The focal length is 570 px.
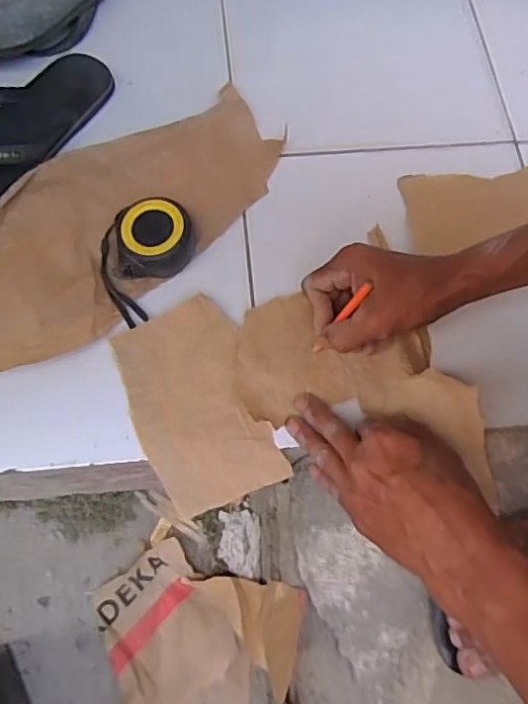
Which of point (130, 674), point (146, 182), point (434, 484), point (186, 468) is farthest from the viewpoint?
point (130, 674)

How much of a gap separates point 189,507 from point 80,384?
0.146 m

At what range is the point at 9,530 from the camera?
2.087 ft

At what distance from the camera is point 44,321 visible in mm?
487

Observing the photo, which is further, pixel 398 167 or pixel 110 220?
pixel 398 167

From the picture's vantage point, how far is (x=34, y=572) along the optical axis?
63.6 cm

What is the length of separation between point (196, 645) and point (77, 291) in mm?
389

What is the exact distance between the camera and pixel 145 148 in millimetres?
555

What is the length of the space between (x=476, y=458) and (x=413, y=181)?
281mm

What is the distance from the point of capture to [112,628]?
0.625 meters

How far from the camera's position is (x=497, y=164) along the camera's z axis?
0.605 m

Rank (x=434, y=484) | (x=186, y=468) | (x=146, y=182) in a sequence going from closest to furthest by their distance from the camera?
1. (x=434, y=484)
2. (x=186, y=468)
3. (x=146, y=182)

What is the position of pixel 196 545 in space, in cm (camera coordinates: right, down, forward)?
(-7.5, 21.0, 65.1)

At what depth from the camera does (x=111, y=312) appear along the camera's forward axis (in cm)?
51.9

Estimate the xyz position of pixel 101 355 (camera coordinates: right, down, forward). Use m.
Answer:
(-0.147, 0.001, 0.517)

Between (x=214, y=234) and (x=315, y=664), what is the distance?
1.308 ft

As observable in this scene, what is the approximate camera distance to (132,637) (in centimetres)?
62.0

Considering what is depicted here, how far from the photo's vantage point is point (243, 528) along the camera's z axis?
2.089 ft

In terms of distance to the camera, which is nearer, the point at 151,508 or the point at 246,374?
the point at 246,374

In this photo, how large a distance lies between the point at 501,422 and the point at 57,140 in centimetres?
49.6

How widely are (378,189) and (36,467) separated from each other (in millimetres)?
422

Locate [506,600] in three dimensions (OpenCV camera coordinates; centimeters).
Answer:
(13.9, 14.1, 34.4)
